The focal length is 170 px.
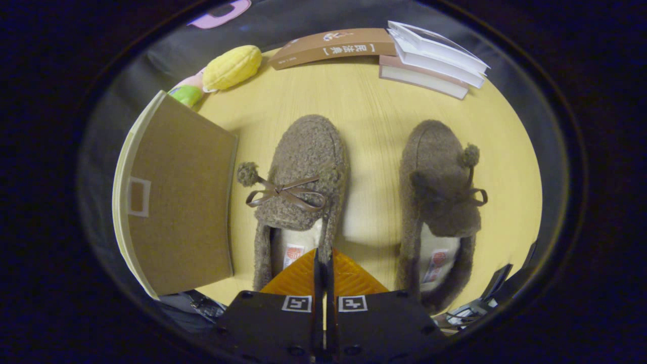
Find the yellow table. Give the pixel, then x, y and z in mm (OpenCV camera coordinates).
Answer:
[375, 111], at (67, -127, 208)

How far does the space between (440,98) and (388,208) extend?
0.233 m

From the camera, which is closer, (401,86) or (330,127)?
(330,127)

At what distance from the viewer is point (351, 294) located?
74 mm

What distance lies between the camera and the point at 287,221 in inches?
5.19

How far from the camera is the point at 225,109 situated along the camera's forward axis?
293 mm

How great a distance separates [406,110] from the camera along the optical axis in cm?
19.8

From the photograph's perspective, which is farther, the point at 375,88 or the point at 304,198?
the point at 375,88

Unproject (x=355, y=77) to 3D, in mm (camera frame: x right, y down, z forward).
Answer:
(49, -226, 229)

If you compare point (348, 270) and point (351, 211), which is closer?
point (348, 270)

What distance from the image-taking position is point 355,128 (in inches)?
8.24

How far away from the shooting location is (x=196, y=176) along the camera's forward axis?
0.542 feet

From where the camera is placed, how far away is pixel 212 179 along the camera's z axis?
0.644 ft

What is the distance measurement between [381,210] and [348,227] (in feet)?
0.145

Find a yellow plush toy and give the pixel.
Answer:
(232, 66)

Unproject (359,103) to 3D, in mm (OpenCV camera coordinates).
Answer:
(46, -145, 216)

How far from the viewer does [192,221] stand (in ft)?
0.504

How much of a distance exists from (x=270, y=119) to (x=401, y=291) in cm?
29.9

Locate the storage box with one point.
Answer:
[176,197]

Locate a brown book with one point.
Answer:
[333, 46]

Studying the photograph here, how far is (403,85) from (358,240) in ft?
0.945
